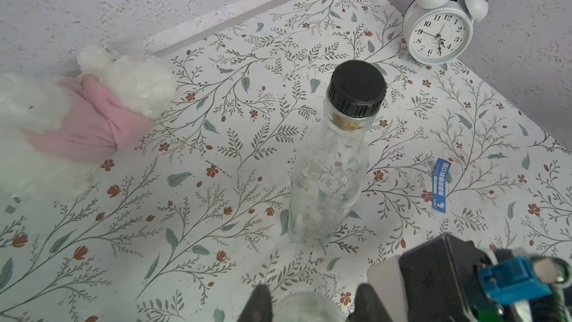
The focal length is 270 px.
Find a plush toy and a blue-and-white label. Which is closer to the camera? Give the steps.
Plush toy: pixel (57, 126), depth ≈ 27.2 cm
Blue-and-white label: pixel (441, 166), depth ≈ 42.0 cm
Depths: 27.2 < 42.0
Answer: plush toy
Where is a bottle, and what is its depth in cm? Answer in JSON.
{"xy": [329, 170], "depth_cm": 19.1}
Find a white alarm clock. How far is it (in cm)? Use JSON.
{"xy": [444, 11], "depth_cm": 43.0}
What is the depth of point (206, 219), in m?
0.354
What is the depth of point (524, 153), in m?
0.447
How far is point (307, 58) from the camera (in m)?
0.498
